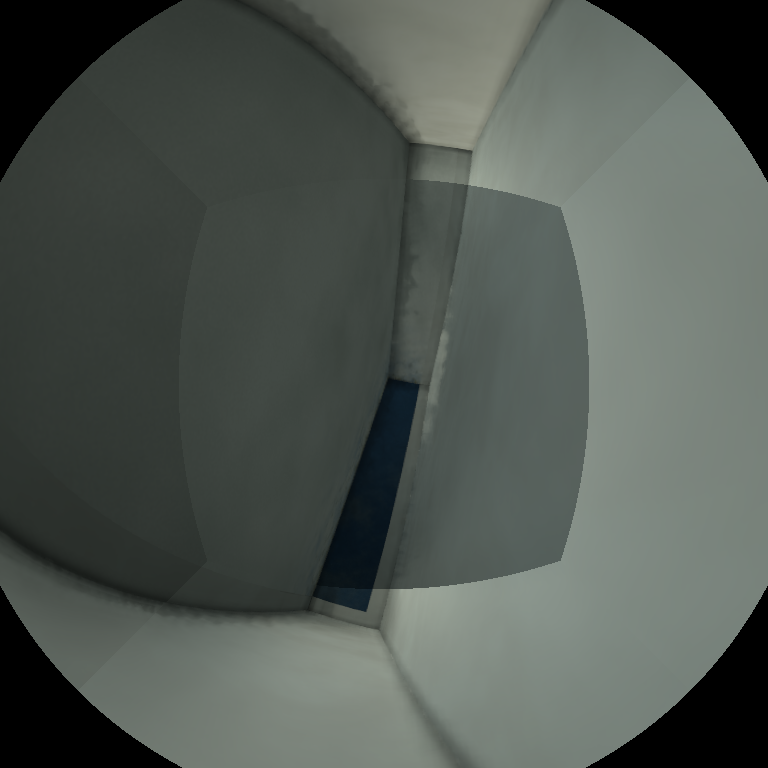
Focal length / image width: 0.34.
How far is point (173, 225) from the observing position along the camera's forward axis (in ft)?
0.813

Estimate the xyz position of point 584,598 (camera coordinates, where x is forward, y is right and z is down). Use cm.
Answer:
(9.3, 13.2, 14.1)

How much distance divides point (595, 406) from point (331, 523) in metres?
1.890

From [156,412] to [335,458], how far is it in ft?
4.117

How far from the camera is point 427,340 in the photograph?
2.774 m

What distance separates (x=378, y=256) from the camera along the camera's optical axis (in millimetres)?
1508

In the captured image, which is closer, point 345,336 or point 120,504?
point 120,504

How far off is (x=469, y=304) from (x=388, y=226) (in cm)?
102.2

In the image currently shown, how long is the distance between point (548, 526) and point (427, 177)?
2410 mm

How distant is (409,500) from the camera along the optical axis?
6.818ft

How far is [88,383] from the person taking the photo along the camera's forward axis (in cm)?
17.5

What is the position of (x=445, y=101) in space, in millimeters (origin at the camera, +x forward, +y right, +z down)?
(605, 257, -1179)

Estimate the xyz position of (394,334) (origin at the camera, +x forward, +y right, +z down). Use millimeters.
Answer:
(2821, 115, -541)

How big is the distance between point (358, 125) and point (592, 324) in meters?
1.122

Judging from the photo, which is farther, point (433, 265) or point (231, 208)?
point (433, 265)

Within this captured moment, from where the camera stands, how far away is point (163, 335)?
0.298 m

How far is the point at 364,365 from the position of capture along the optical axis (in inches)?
70.43

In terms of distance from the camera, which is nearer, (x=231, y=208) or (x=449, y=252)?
(x=231, y=208)

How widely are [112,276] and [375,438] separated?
8.145 ft

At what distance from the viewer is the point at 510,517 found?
258 millimetres

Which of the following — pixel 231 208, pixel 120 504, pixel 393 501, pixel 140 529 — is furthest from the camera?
pixel 393 501

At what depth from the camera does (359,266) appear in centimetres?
119.4

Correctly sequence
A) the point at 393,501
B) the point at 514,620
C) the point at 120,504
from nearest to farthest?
the point at 514,620 < the point at 120,504 < the point at 393,501
